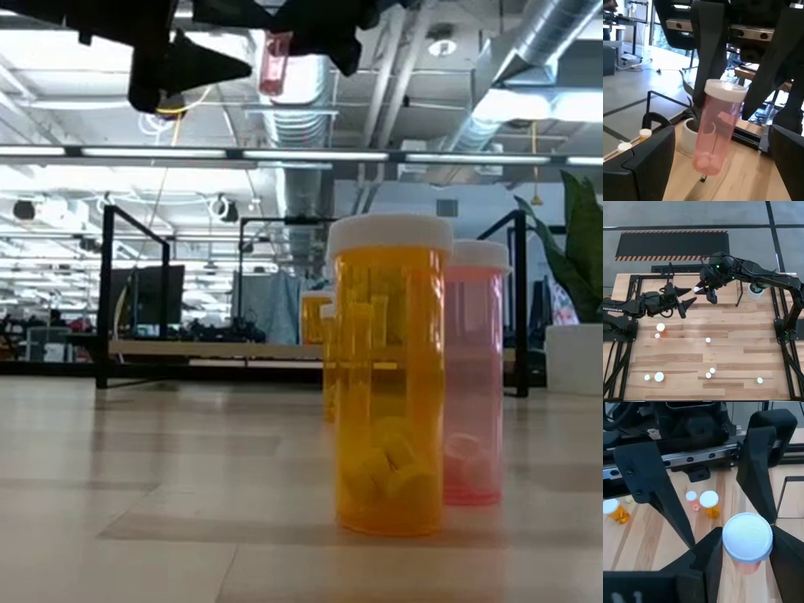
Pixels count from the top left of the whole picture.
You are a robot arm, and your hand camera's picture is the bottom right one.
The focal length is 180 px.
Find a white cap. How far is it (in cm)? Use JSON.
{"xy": [748, 536], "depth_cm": 8.7}
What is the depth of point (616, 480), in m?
0.154
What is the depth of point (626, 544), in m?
0.456
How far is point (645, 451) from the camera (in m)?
0.120
